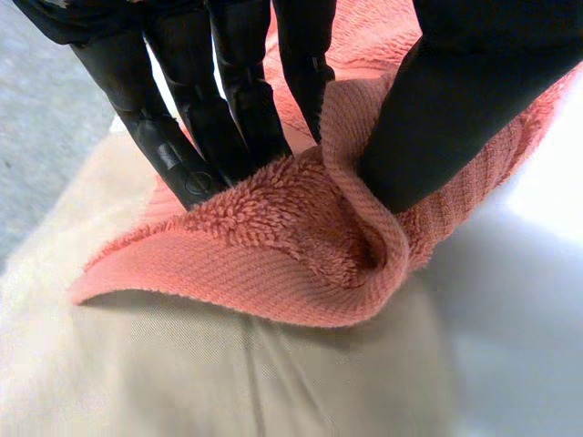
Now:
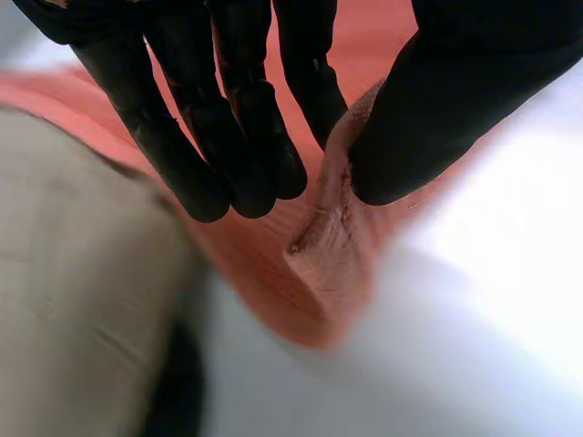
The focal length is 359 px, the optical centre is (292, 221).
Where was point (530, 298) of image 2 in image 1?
out of view
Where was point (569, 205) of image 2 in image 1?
out of view
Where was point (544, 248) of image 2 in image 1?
out of view
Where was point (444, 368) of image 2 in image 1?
out of view
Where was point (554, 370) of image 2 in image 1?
out of view
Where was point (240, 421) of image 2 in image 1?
out of view
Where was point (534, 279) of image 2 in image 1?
out of view
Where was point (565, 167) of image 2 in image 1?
out of view
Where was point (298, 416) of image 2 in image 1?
out of view
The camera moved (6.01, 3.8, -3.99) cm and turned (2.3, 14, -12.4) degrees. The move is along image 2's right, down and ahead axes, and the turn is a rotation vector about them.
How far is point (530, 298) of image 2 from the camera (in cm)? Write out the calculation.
Same point in image 1: out of view, so can't triangulate
Depth ≈ 18.7 cm
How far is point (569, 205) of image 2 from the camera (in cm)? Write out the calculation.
Same point in image 1: out of view, so can't triangulate
Depth ≈ 20.1 cm
